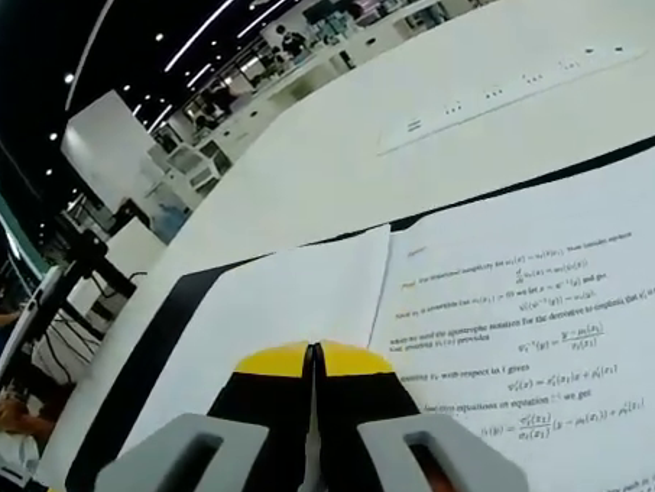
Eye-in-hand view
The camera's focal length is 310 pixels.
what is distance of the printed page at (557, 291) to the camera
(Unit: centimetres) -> 9.5 centimetres
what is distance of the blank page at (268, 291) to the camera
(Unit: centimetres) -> 23.3 centimetres
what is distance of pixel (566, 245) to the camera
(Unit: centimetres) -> 10.4 centimetres
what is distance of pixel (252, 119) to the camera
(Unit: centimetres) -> 233.9 centimetres
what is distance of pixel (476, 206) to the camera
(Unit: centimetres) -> 15.3 centimetres
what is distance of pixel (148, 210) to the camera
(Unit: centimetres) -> 370.3 centimetres
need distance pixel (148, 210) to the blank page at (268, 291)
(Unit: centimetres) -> 426.4 centimetres
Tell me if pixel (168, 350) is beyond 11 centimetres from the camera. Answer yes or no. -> yes
